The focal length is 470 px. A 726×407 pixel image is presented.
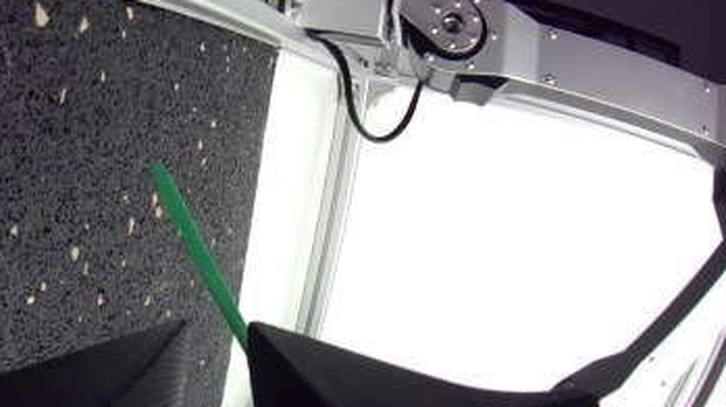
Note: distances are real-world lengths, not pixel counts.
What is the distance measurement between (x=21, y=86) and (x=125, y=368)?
0.106 meters

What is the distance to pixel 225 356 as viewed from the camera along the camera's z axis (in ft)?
1.227

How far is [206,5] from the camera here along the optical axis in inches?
6.78

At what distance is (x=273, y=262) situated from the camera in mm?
511

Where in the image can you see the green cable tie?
(192, 231)

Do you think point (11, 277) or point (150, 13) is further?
point (150, 13)

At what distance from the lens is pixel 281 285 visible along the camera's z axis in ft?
1.893

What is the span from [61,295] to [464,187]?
0.634 metres

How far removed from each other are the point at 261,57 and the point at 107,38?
16.2 cm

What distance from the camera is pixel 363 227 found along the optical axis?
75.5cm

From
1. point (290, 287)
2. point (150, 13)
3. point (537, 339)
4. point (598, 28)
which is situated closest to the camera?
point (150, 13)

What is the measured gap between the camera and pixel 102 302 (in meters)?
0.181

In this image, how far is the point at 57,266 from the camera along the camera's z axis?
5.78 inches

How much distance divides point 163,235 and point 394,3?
0.194 metres

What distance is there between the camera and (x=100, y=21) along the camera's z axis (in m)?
0.141

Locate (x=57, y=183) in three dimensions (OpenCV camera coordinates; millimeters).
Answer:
(-104, -7, 138)

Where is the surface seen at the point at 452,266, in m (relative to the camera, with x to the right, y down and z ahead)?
(0.146, 0.099, 0.747)

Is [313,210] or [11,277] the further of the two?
[313,210]
